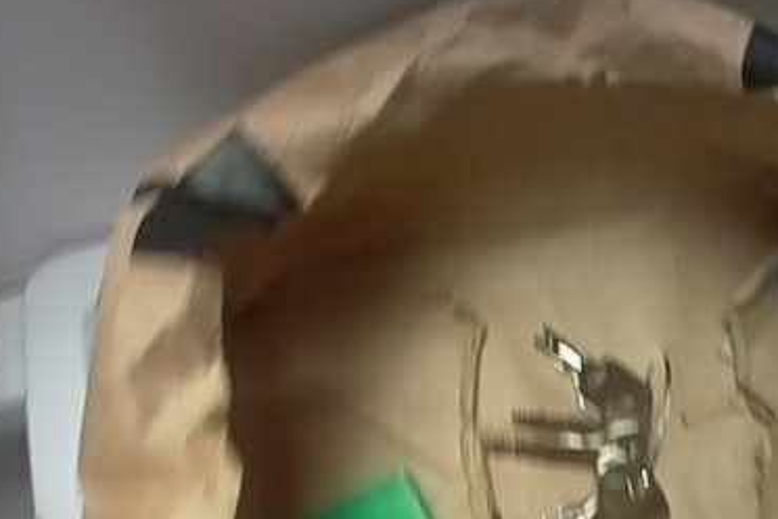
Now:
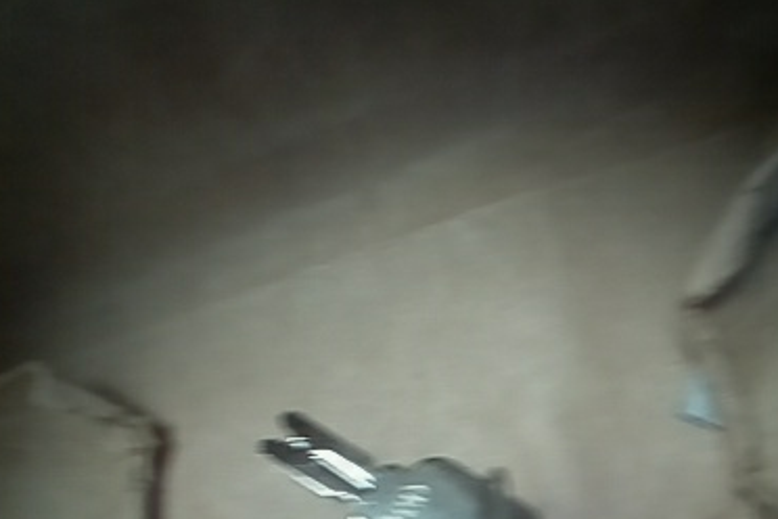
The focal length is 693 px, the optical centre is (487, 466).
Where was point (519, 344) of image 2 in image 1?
[653, 313]
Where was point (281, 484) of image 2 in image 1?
[538, 360]
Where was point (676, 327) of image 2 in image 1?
[722, 315]
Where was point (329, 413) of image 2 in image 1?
[563, 330]
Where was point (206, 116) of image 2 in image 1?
[534, 187]
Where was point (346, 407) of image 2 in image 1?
[571, 328]
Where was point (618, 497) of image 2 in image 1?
[687, 385]
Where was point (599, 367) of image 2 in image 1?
[686, 328]
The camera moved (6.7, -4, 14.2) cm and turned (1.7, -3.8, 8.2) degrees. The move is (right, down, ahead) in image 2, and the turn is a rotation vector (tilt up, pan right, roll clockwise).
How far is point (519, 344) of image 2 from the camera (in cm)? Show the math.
Same point in image 1: (653, 313)
Lens distortion: small
With the camera's turn undone = (653, 313) rotated by (-1.7, 3.8, -8.2) degrees = (679, 306)
Disparity in x = 679 - 519 = 160 px
Pixels from centre = 679 - 487 = 192 px
Depth = (focal length * move right - pixels from centre * move ahead) / disparity = (693 * 6.7 - 192 * 14.2) / 160 = (4643.1 - 2726.4) / 160 = 1916.7 / 160 = 12.0 cm
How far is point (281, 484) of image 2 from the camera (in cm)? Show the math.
Same point in image 1: (538, 360)
Lens distortion: small
With the camera's turn undone = (538, 360) rotated by (-1.7, 3.8, -8.2) degrees = (570, 371)
Disparity in x = 570 - 281 = 289 px
Pixels from centre = 570 - 487 = 83 px
Depth = (focal length * move right - pixels from centre * move ahead) / disparity = (693 * 6.7 - 83 * 14.2) / 289 = (4643.1 - 1178.6) / 289 = 3464.5 / 289 = 12.0 cm
